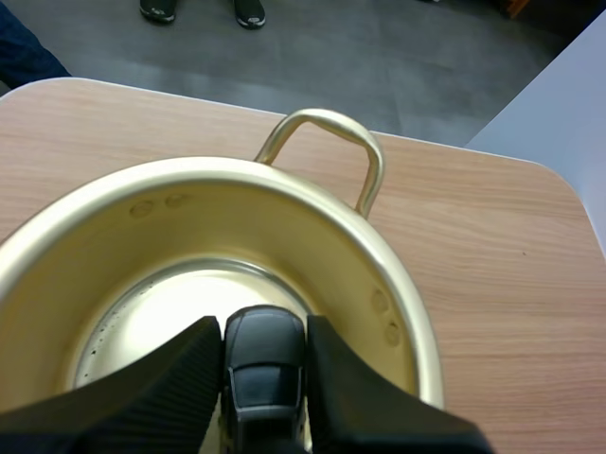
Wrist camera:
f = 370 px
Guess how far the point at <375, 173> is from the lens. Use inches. Roughly 6.3 in from the viewpoint.
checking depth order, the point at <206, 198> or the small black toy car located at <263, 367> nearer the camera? That's the small black toy car located at <263, 367>.
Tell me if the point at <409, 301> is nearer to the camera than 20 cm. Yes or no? yes
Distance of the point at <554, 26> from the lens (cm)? 209.5 cm.
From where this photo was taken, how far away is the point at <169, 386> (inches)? About 3.0 in from the camera.
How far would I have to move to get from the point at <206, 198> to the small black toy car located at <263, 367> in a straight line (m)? About 0.082 m apart.
